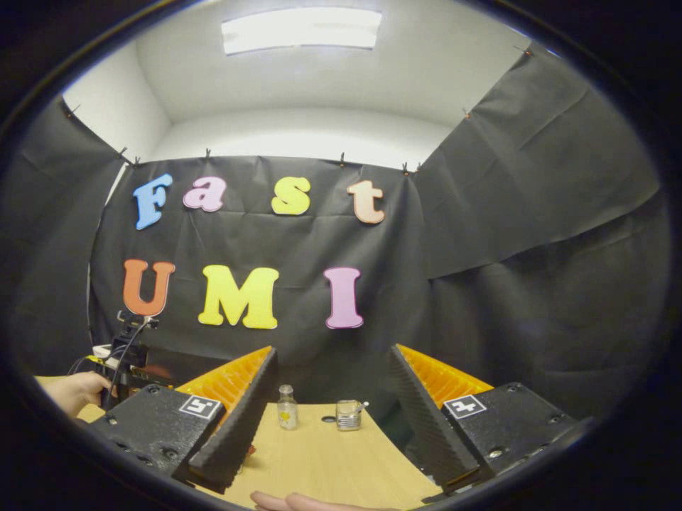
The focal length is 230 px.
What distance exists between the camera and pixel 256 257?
1.00 metres

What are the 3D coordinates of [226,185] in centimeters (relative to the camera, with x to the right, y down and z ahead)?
(-60.8, -42.9, 105.6)

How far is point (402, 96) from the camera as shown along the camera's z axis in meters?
1.85

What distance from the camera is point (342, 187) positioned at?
3.997 feet

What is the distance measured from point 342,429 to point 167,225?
1240mm

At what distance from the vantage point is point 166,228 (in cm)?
88.1

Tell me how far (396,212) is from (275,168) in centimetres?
73.9

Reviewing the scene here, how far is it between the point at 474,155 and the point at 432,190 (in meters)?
0.34

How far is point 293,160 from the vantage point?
4.046ft

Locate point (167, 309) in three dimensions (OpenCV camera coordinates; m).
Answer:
(-0.794, 0.281, 0.793)

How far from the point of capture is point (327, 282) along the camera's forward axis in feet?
3.32

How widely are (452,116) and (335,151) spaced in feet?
6.47

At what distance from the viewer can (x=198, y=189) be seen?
0.98m

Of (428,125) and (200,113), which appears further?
(428,125)

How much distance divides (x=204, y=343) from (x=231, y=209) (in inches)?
29.61

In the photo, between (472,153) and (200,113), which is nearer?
(472,153)

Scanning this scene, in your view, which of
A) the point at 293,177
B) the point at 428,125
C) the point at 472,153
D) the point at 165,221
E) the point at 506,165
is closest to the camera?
the point at 506,165

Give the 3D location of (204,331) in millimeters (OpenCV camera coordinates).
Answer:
(-597, 379, 817)

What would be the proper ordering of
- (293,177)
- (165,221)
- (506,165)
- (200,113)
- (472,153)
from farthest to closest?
(200,113), (293,177), (165,221), (472,153), (506,165)

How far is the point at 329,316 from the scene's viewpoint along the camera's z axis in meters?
0.95

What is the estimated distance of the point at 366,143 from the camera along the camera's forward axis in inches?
71.88

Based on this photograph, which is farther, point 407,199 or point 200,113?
point 200,113

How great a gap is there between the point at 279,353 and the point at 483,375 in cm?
81.9
